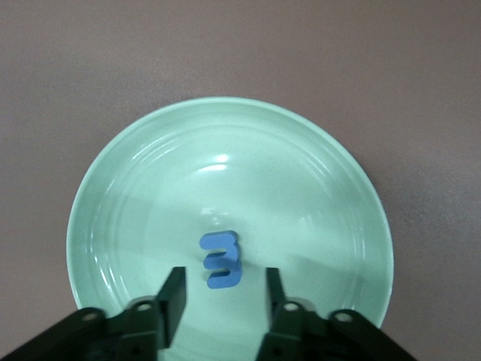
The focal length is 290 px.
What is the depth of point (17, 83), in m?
0.205
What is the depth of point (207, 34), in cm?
18.8
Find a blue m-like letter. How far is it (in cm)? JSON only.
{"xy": [222, 261], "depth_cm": 19.1}
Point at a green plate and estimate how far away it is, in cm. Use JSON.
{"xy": [113, 188], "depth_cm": 19.0}
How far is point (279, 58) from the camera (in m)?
0.185
